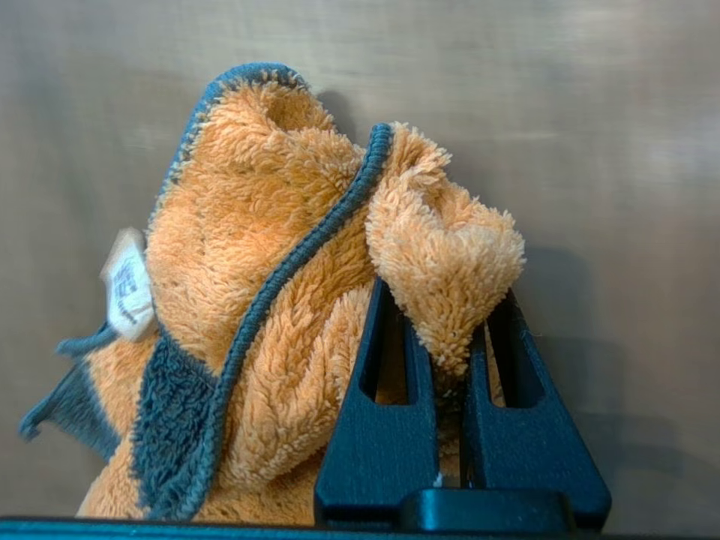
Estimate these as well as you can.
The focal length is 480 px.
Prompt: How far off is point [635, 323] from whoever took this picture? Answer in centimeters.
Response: About 10.9 centimeters.

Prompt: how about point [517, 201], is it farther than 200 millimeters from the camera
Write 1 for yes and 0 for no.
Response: 0

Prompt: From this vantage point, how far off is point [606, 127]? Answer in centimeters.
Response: The depth is 10.2 centimeters.

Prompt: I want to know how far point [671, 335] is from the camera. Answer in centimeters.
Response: Maybe 10.6 centimeters.

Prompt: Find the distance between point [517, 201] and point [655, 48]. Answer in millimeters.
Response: Around 42 millimeters, point to point.

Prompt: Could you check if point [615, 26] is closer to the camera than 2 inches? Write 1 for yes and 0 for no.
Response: 0

